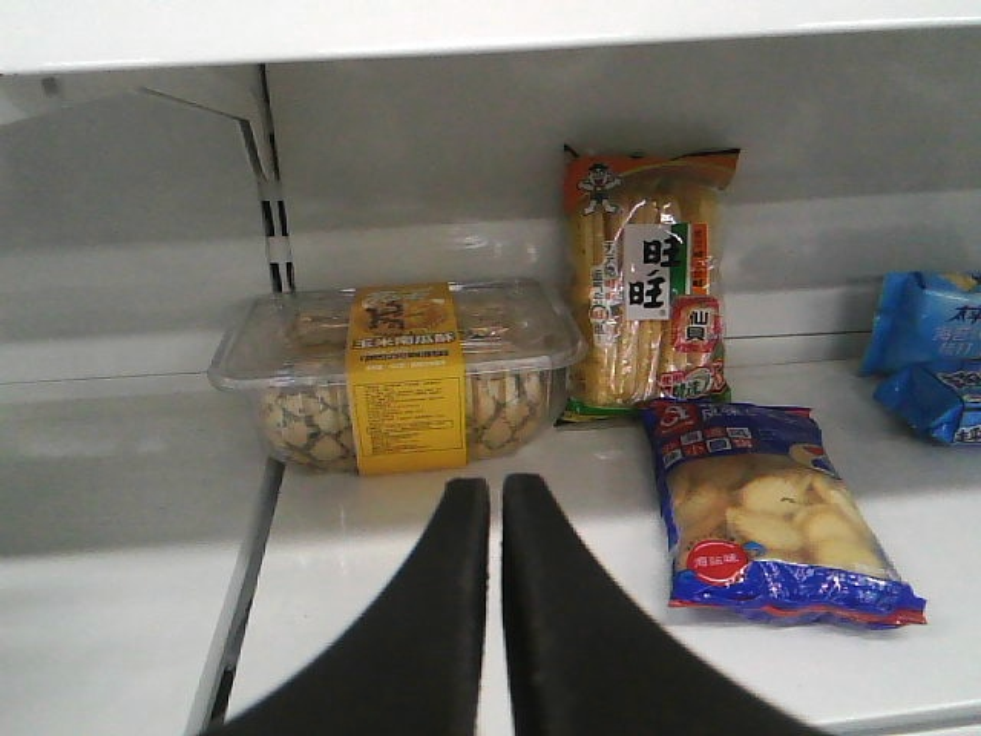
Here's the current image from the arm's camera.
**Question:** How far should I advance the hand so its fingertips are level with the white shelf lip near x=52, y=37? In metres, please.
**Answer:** 0.109

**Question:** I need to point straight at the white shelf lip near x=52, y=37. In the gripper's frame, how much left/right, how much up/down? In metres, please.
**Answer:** 0.111 to the left, then 0.075 up

